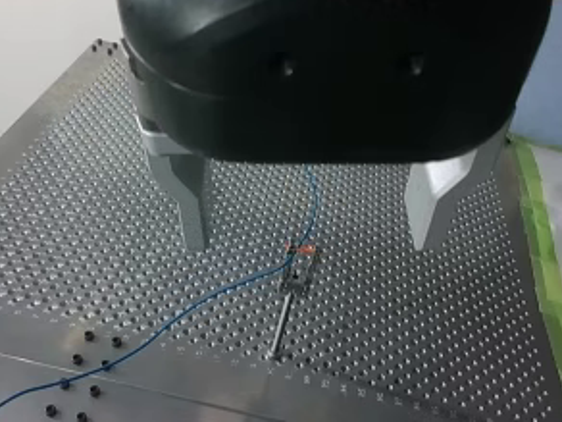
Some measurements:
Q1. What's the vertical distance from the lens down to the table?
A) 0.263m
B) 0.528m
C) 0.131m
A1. B

